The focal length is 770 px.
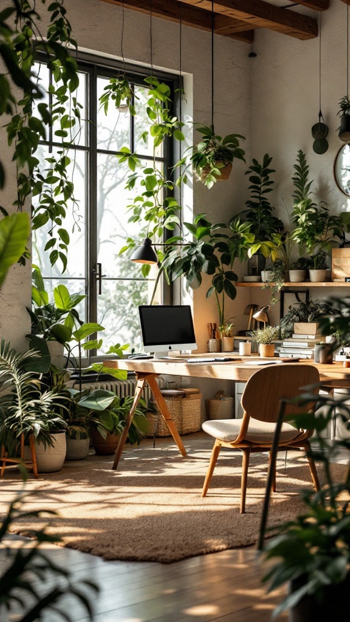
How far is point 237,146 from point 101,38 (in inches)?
58.8

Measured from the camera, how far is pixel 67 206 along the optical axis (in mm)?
6148

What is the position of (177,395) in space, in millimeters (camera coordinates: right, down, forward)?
(19, 744, 6812)

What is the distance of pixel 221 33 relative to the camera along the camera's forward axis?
7500mm

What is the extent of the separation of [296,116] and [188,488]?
4074 millimetres

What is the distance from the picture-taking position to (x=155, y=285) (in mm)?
6941

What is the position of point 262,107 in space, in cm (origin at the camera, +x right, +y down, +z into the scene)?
(88, -205, 777)

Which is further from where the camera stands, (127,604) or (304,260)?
(304,260)

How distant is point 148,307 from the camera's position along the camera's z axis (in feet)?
18.9

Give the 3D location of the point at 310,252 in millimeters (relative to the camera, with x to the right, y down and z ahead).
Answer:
(1218, -526, 6906)

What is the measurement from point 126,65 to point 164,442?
11.2ft

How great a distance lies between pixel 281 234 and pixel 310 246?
19.9 inches

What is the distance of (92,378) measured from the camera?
6.54m

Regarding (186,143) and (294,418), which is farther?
(186,143)

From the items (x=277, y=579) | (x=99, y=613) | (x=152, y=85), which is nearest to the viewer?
(x=277, y=579)

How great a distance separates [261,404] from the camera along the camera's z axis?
4.18 meters

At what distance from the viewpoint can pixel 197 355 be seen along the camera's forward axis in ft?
19.6

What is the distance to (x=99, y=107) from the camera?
672 centimetres

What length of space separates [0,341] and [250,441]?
2174 millimetres

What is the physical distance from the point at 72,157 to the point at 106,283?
1.15 metres

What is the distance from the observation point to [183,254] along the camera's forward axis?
7.29 m

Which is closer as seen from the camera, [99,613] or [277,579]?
[277,579]

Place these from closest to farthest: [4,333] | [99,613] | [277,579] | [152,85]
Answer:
1. [277,579]
2. [99,613]
3. [4,333]
4. [152,85]
